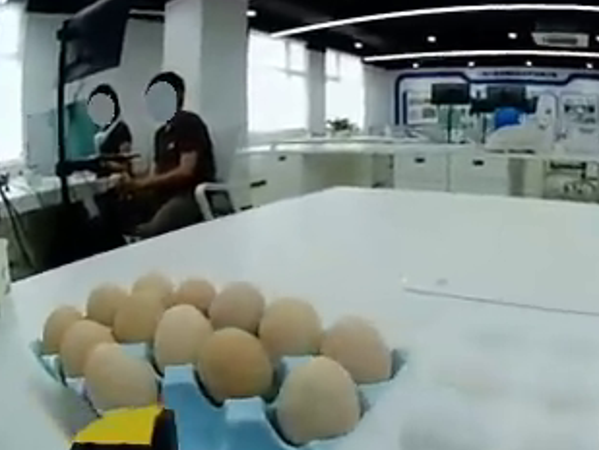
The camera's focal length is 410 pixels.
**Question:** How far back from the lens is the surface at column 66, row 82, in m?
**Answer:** 1.587 metres

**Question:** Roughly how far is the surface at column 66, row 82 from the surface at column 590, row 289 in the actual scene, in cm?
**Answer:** 200.1 centimetres

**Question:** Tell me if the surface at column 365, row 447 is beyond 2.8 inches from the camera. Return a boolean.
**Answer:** true

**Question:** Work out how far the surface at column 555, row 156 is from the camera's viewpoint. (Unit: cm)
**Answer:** 229.5 centimetres

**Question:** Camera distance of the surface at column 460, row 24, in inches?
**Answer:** 197.4 inches

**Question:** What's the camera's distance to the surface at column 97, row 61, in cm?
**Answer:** 148.2 centimetres

